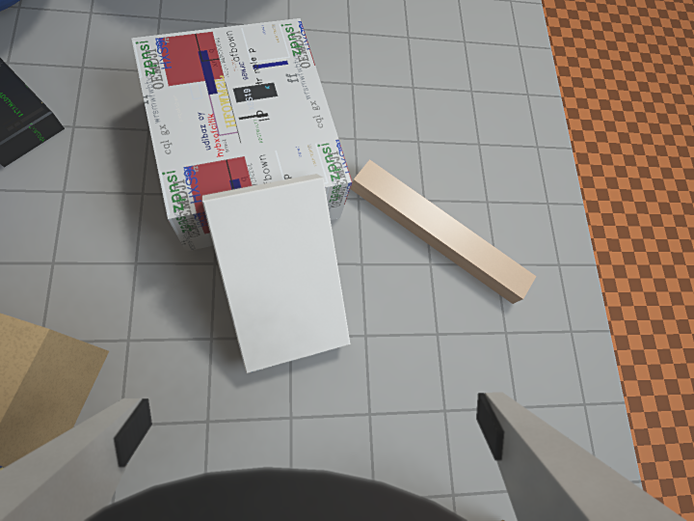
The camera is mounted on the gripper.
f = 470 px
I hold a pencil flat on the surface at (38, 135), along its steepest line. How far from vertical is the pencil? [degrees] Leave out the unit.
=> 0
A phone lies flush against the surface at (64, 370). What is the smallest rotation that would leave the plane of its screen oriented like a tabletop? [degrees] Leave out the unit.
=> 90
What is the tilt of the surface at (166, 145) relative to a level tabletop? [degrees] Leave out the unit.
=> 0
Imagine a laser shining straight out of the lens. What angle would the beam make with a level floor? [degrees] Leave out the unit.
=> 70
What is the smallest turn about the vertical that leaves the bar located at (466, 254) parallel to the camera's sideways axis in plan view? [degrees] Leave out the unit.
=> 35
